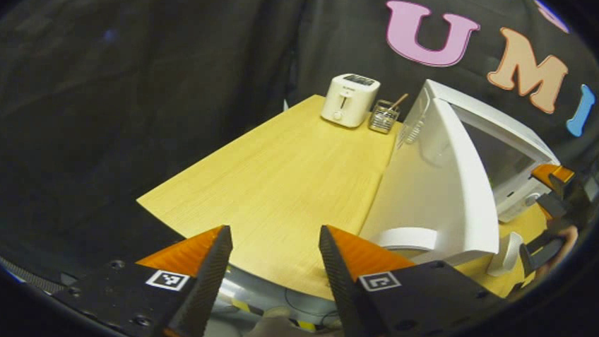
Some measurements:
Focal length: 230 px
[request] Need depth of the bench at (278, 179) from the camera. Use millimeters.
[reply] 452 millimeters from the camera.
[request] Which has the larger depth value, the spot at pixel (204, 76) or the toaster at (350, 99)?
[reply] The toaster at (350, 99) is more distant.
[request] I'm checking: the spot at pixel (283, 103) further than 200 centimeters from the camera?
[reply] No.
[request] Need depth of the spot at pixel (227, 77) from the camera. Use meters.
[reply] Maybe 0.576 meters.
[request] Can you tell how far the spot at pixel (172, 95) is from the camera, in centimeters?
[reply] The camera is 45.0 centimeters from the spot at pixel (172, 95).
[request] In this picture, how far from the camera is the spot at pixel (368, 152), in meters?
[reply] Roughly 0.591 meters.
